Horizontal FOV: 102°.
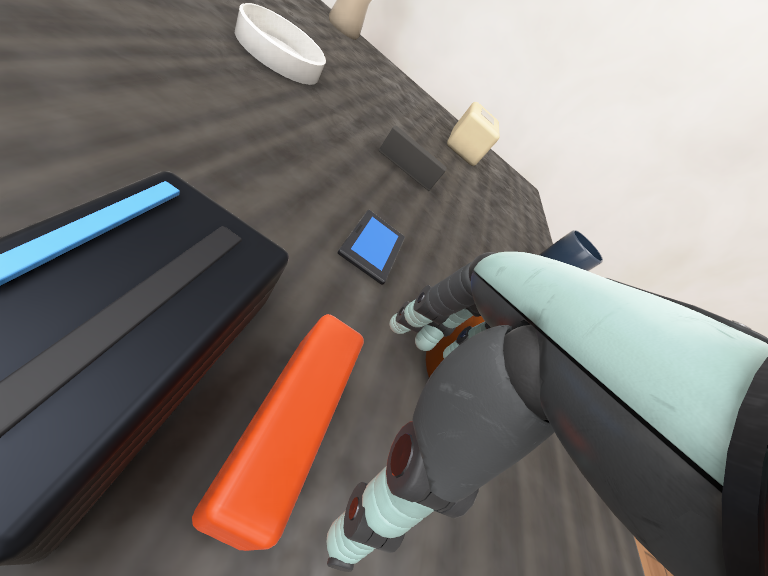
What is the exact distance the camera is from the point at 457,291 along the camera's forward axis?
0.446ft

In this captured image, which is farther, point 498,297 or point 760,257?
point 760,257

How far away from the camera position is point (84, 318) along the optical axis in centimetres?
13.5

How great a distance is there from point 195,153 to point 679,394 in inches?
15.57

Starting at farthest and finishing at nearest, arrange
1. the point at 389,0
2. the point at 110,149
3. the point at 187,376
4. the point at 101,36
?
the point at 389,0, the point at 101,36, the point at 110,149, the point at 187,376

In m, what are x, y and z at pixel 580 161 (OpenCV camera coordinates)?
(0.756, -0.487, 1.203)

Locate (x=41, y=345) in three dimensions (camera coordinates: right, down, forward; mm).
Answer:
(-134, 23, 123)

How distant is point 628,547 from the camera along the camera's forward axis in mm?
342

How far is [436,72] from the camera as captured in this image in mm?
1153

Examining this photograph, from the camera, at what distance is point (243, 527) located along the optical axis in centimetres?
12.3

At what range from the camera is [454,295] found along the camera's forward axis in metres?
0.14

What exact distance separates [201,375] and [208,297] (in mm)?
58

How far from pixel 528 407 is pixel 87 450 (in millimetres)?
150

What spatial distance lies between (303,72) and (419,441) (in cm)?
62.8

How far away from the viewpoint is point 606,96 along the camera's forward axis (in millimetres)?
1067

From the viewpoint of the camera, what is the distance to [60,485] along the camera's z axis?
10.6 cm

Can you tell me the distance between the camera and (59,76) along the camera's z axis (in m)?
0.28

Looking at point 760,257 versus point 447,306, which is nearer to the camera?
point 447,306

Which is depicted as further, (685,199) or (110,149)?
(685,199)

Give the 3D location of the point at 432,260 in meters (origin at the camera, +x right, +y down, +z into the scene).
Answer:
(0.071, -0.040, 0.458)

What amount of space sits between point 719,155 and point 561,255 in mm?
1009

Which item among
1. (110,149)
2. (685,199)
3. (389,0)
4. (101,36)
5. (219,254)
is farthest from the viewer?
(685,199)

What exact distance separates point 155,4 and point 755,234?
1910mm
